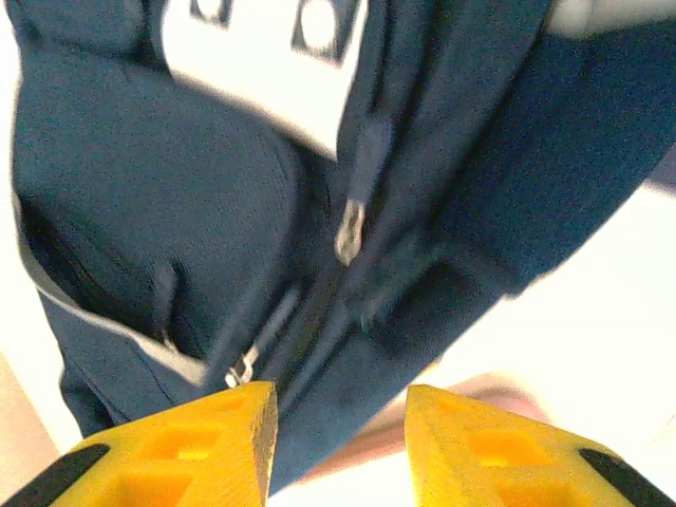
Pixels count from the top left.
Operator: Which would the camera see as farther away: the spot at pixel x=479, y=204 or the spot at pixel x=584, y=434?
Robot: spot at pixel x=584, y=434
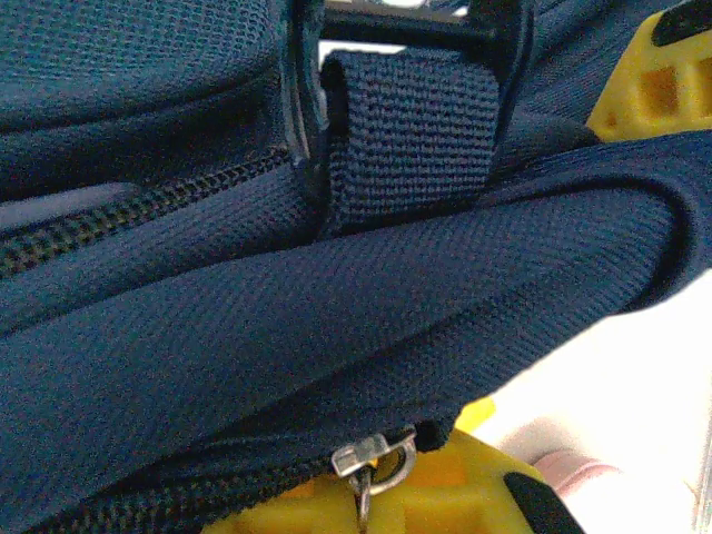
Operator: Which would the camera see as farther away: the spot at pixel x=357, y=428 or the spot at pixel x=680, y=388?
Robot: spot at pixel x=680, y=388
